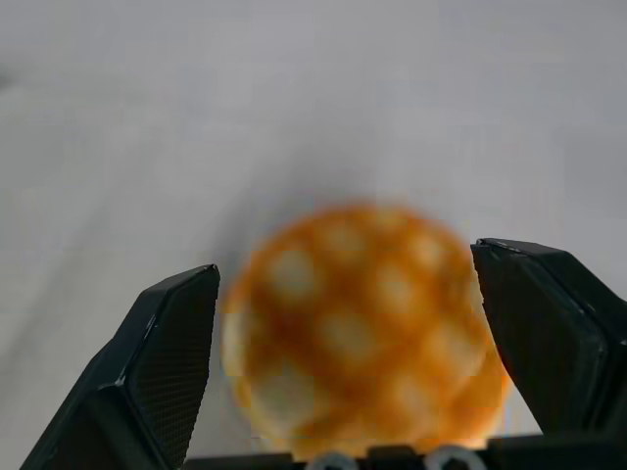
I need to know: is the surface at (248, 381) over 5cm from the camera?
Yes
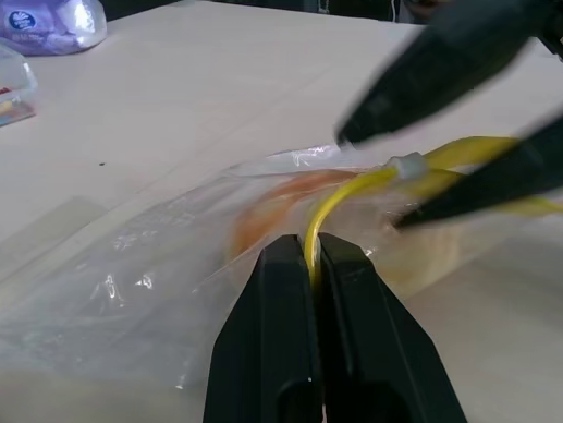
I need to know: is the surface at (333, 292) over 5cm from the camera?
Yes
